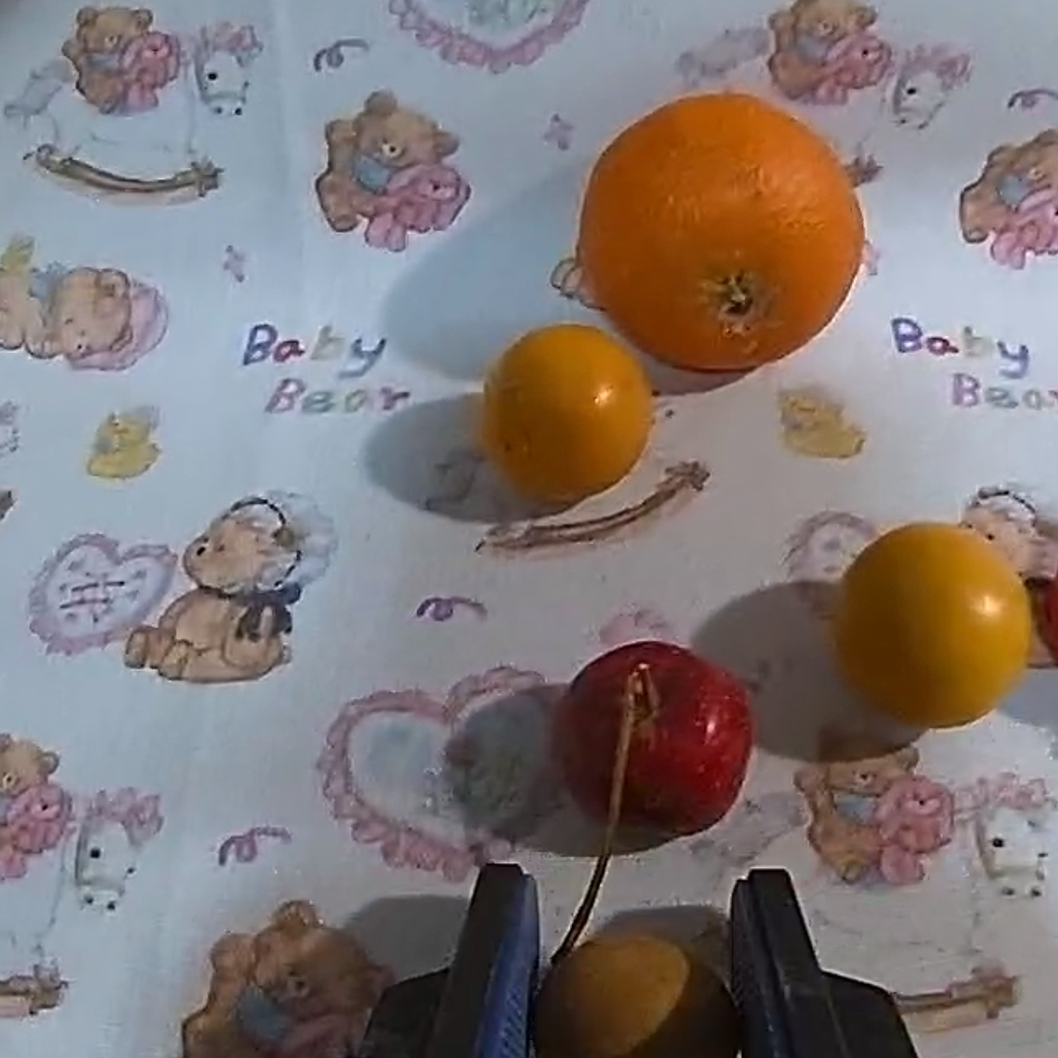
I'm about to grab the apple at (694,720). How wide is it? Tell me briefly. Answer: The apple at (694,720): about 2.6 cm.
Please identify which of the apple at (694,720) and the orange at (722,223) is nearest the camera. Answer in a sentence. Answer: It looks like the apple is nearer.
